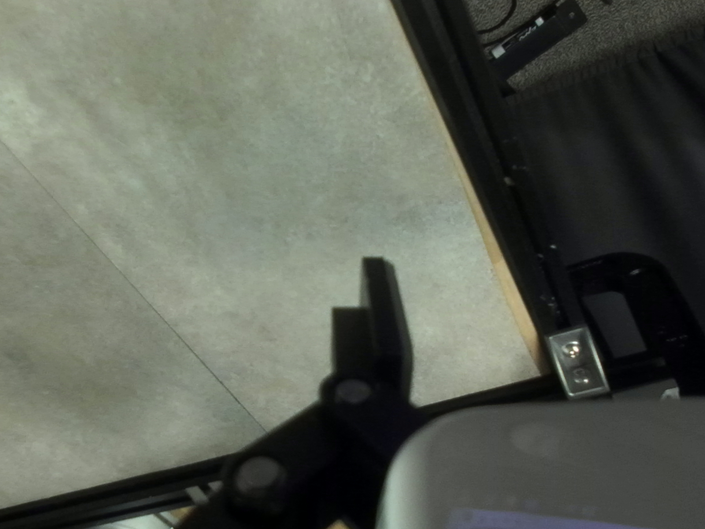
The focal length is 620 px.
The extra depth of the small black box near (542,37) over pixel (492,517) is 91.8 centimeters.
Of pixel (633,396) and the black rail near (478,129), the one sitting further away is pixel (633,396).
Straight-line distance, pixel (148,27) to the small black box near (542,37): 89.3 centimeters.
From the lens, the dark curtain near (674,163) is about 78.7 centimeters away.
